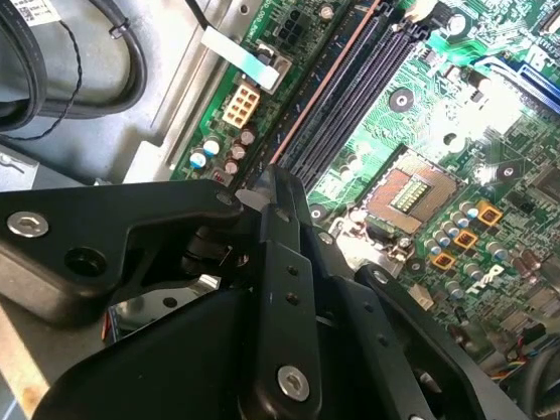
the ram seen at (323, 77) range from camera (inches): 6.3
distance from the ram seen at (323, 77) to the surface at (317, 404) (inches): 5.1
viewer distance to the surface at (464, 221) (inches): 8.8
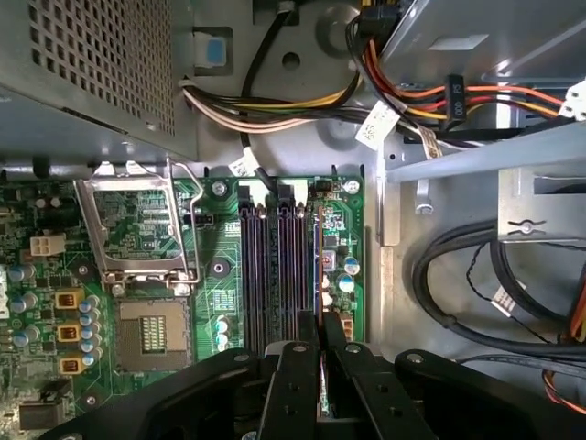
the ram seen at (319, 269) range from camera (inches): 7.6
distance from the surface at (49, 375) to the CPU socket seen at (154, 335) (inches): 2.5
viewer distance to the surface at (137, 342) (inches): 7.9
